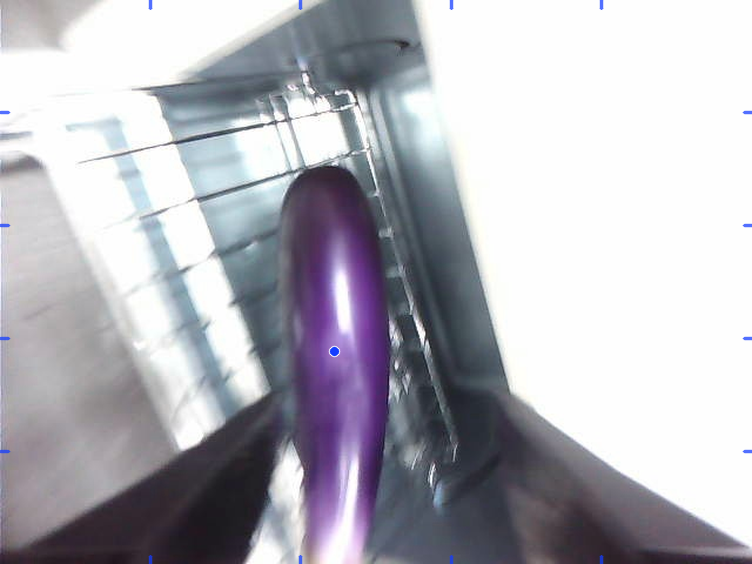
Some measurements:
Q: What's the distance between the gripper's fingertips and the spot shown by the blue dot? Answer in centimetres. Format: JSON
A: {"value_cm": 9.7}
